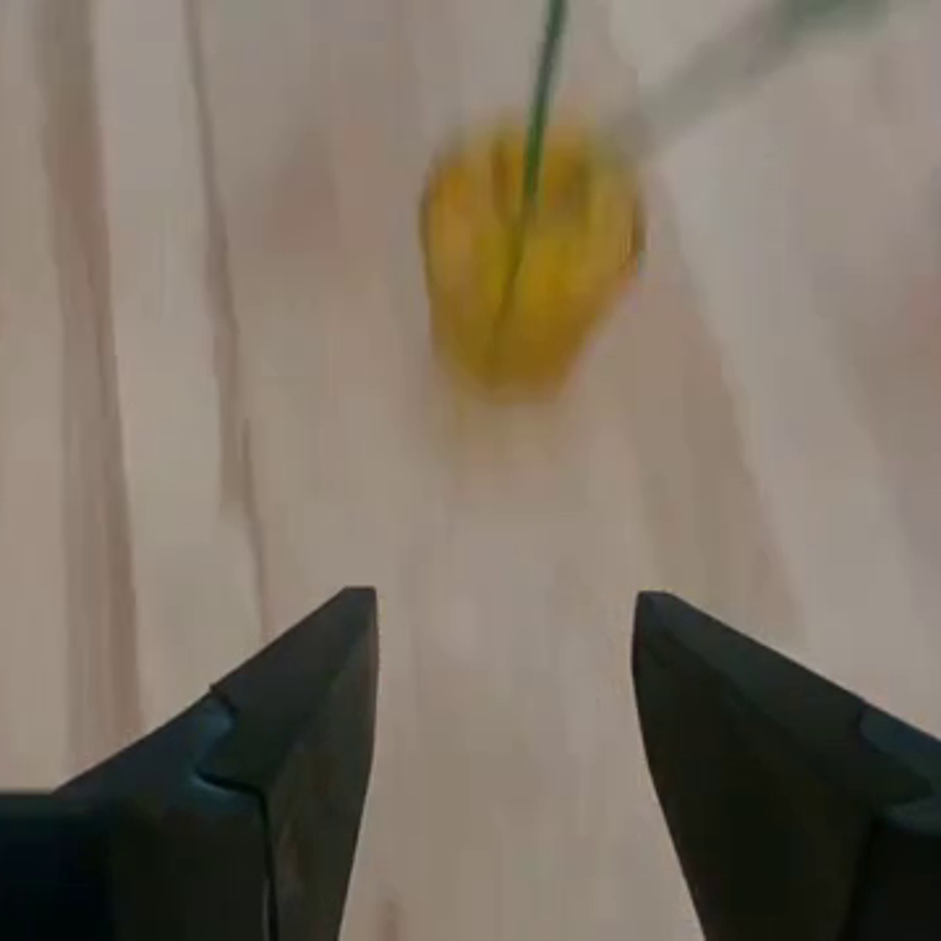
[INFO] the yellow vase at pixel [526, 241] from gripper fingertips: 16 cm
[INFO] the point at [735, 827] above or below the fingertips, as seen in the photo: below
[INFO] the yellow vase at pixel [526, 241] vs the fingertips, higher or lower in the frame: higher
